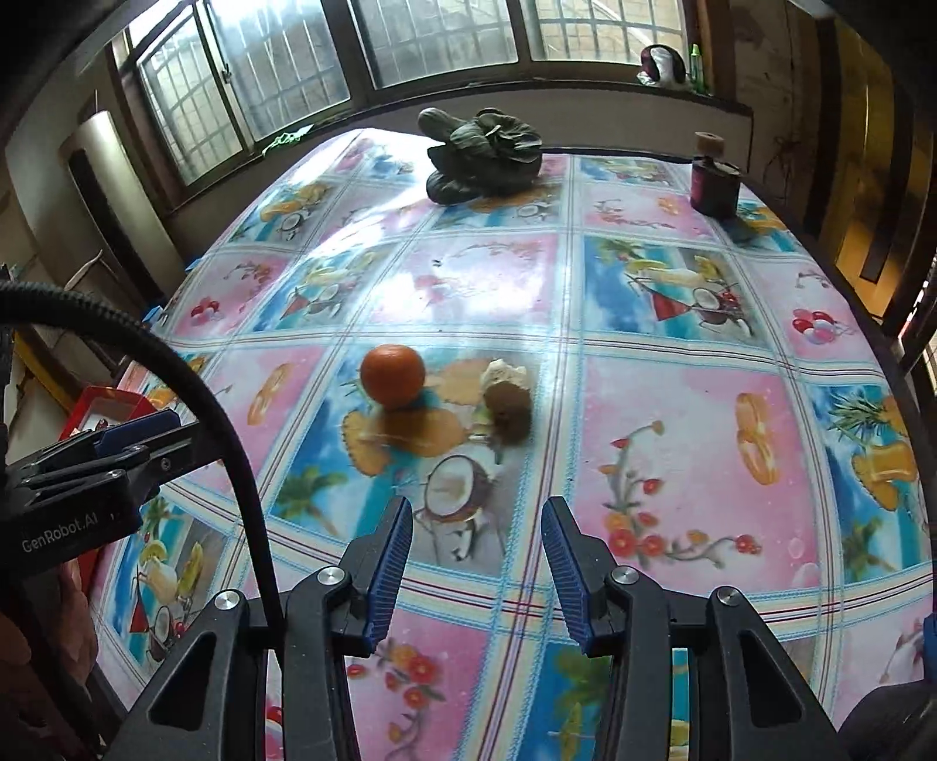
Question: would the orange be more than 73 millimetres across
Answer: no

